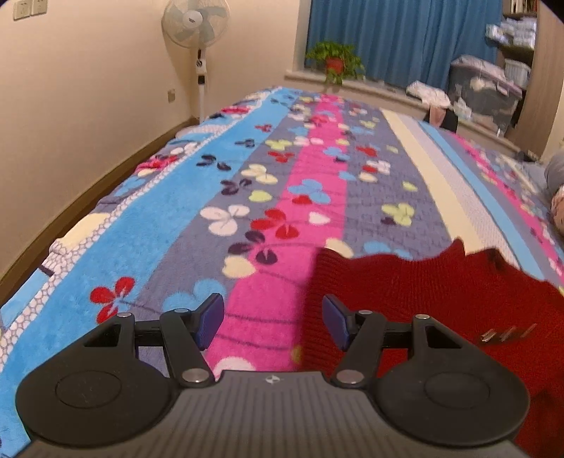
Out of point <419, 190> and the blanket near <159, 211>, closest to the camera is the blanket near <159, 211>.
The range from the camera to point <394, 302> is 260 mm.
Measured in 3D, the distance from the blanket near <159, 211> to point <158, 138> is 1523 mm.
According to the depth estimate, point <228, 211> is 387 mm from the camera.
